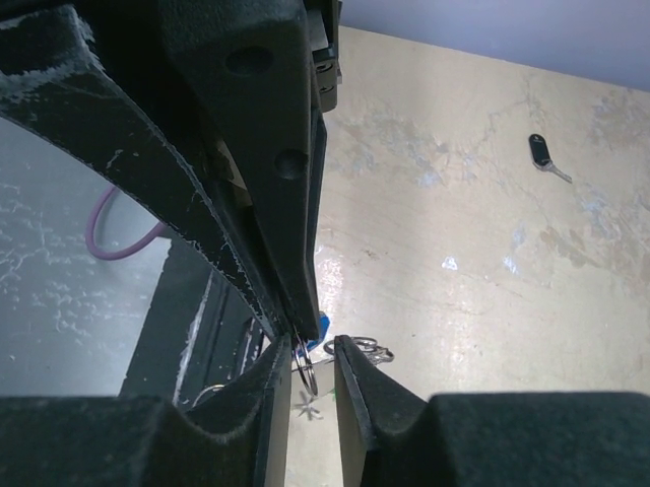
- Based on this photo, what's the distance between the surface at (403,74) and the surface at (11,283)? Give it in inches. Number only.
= 20.5
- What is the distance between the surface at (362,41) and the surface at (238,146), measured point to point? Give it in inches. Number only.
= 23.4
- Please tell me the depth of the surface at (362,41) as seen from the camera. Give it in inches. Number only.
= 24.4
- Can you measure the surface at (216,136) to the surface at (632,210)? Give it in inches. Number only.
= 23.9
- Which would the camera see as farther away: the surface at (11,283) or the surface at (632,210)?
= surface at (632,210)
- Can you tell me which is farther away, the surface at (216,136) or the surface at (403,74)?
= surface at (403,74)
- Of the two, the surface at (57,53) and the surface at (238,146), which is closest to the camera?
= surface at (57,53)
